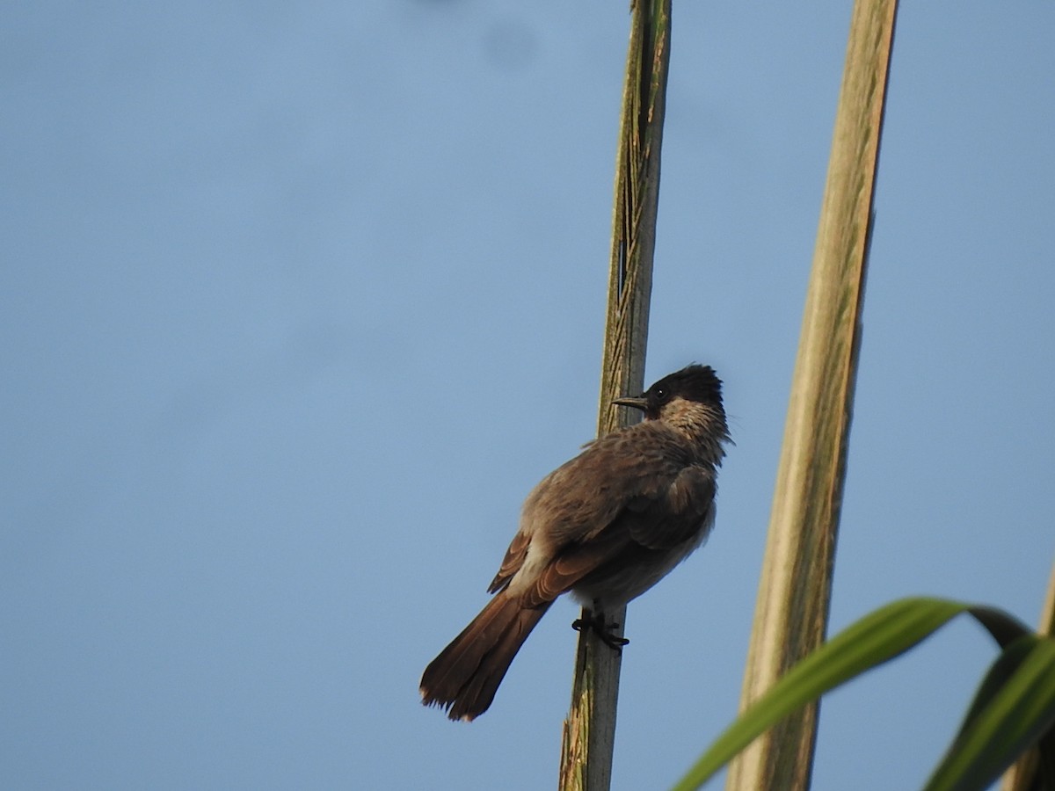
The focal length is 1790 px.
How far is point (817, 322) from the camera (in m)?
0.408
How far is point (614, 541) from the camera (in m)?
0.739
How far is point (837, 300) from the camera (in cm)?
40.8
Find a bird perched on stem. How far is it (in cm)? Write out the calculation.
Position in the image: (595, 533)
Edge pixels: (440, 703), (718, 380)
Size in pixels = sqrt((718 - 440)^2 + (703 - 380)^2) = 426 px
True size: about 17.8 cm
Distance = focal length * true size / size in pixels = 1790 * 17.8 / 426 = 74.8 cm
